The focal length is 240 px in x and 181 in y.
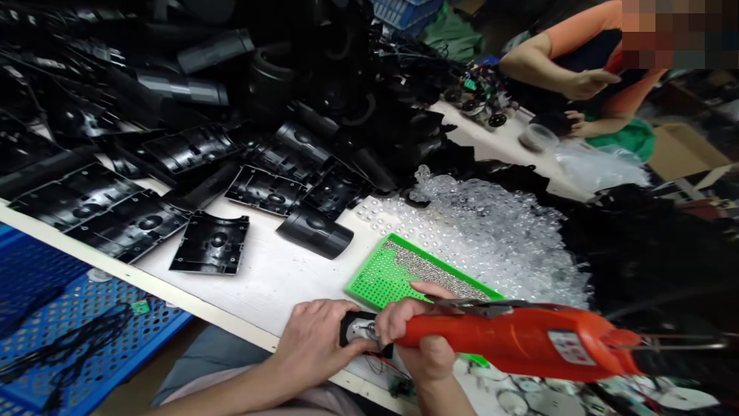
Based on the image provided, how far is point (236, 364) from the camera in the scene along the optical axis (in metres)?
0.316

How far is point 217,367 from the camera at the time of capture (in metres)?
0.310

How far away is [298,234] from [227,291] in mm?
140

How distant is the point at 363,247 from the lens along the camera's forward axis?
408mm

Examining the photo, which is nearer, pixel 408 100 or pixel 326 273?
pixel 326 273

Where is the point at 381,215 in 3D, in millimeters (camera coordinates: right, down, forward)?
(21, 21, 463)

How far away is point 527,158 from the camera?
859mm

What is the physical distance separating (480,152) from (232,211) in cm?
74.7

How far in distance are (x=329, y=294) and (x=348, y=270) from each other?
0.059m

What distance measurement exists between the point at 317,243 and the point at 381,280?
0.131 metres

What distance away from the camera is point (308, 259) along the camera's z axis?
0.351m

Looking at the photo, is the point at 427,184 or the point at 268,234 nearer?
the point at 268,234

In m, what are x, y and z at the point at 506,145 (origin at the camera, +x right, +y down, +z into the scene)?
(0.416, -0.252, 0.850)

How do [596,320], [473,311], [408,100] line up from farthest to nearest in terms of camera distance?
[408,100], [473,311], [596,320]

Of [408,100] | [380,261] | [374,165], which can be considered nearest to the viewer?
[380,261]

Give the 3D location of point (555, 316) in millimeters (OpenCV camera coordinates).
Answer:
(94, 74, 131)

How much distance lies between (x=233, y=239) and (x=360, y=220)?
0.218 meters

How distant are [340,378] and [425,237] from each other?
32.8 cm

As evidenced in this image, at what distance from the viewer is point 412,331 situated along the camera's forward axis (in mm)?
200

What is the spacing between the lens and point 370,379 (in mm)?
290

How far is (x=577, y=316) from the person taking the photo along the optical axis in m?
0.127

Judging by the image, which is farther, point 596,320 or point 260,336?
point 260,336

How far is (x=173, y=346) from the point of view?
531 millimetres
